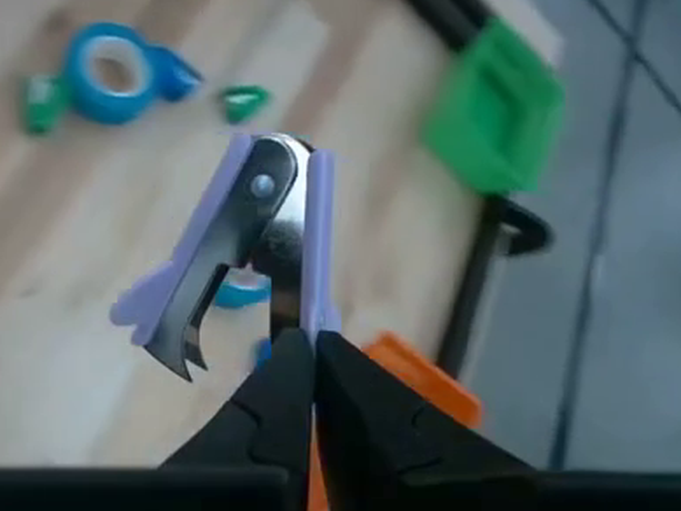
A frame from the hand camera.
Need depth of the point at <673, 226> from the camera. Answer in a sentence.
The point at <673, 226> appears at a camera distance of 2.930 m.

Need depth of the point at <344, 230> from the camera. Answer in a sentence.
The point at <344, 230> appears at a camera distance of 0.477 m.

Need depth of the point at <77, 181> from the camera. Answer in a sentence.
The point at <77, 181> appears at a camera distance of 0.344 m.

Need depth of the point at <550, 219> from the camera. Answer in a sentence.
The point at <550, 219> appears at a camera distance of 2.303 m.

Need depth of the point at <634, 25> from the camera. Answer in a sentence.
The point at <634, 25> appears at a camera distance of 3.195 m.

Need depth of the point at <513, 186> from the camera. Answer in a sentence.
The point at <513, 186> appears at a camera distance of 0.559 m.

